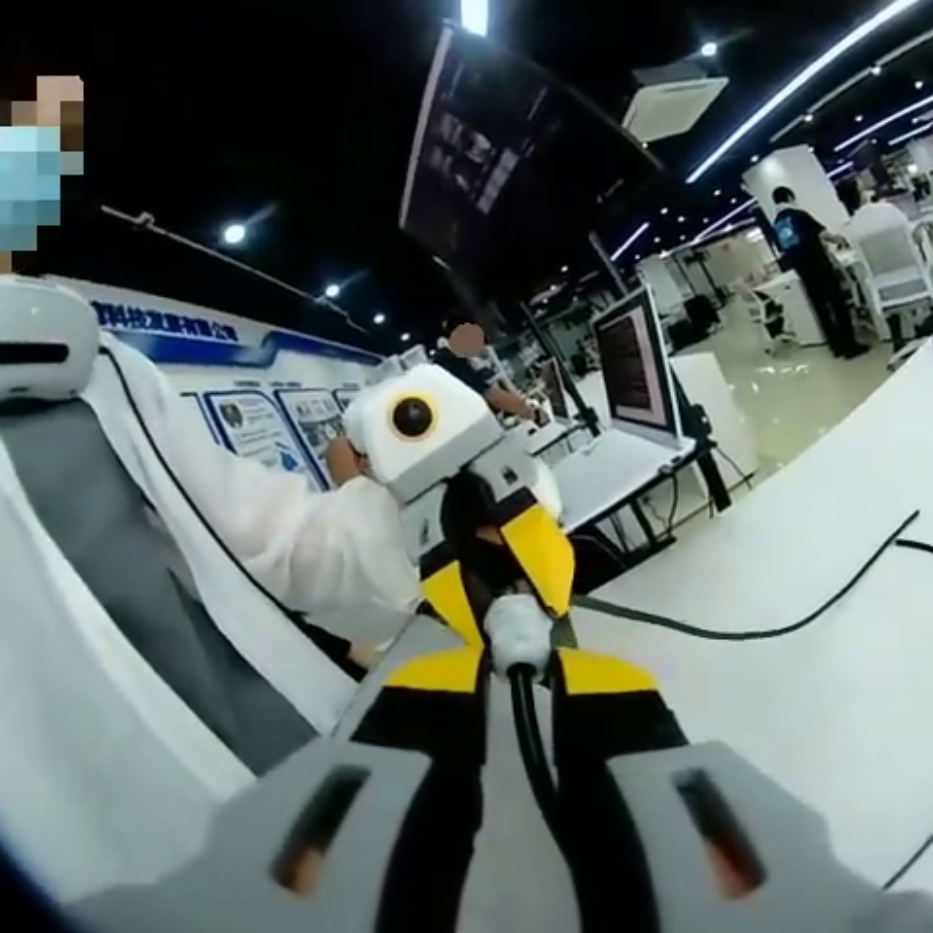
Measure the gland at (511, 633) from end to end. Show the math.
Actual size ≈ 2.1 cm
Edges: (486, 633), (551, 633)
Apparent size = 551 − 486 = 65 px
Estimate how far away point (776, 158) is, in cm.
372.9
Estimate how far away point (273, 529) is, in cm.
32.6
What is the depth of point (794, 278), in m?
3.003
